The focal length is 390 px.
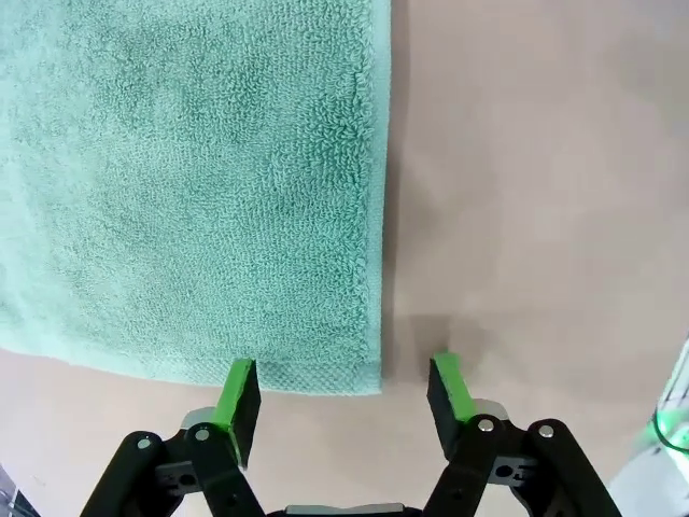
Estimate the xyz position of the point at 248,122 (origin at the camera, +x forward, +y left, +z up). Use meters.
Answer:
(0.123, 0.032, 0.048)

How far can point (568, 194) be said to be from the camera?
4.66 inches

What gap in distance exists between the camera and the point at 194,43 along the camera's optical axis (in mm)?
114

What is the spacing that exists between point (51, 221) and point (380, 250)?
153mm

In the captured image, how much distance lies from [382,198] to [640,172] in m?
0.098

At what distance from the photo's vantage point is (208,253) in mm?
144

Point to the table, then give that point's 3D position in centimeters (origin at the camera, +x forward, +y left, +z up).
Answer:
(538, 162), at (11.6, -6.5, 3.5)

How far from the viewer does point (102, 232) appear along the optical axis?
146mm

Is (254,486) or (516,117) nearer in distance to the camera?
(516,117)

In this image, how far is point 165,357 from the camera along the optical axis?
0.549 feet

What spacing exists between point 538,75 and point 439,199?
2.15 inches

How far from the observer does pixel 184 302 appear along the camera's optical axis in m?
0.154

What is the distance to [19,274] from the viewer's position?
0.164m

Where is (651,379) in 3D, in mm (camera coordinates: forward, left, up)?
(142, -150, -55)

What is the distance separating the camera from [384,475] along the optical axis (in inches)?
7.12

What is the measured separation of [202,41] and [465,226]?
11.1 centimetres

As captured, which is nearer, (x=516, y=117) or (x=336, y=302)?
(x=516, y=117)

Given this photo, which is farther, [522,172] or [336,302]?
[336,302]
